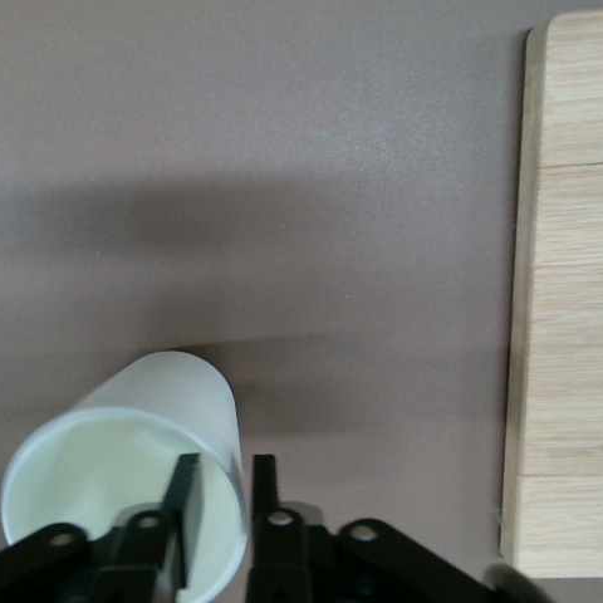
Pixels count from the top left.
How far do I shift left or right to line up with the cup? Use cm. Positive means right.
-5.0
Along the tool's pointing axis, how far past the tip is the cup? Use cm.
2.7
